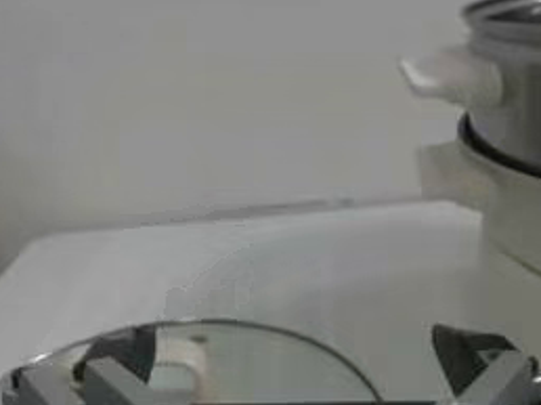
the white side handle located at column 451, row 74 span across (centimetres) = 5.0
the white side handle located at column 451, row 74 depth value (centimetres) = 36.1
